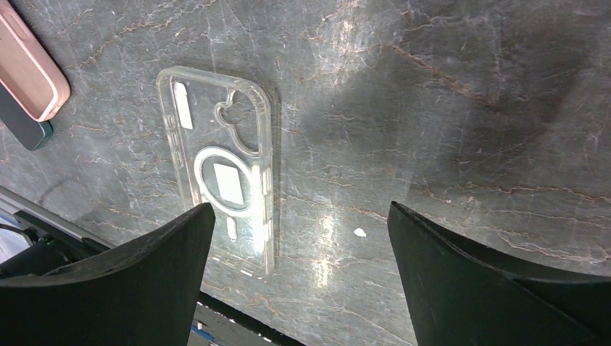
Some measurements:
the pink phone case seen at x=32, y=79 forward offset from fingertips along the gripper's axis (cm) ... 14.7
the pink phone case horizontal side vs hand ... left
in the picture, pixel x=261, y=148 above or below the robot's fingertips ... above
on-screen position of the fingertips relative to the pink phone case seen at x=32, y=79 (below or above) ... below
